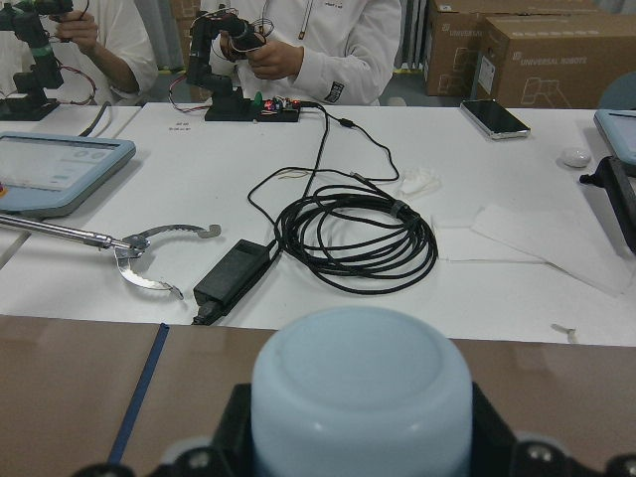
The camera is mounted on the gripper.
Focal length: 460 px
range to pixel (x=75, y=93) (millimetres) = 1111
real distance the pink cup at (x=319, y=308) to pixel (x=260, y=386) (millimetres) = not in frame
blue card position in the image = not in frame
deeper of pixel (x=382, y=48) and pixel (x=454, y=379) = pixel (x=382, y=48)
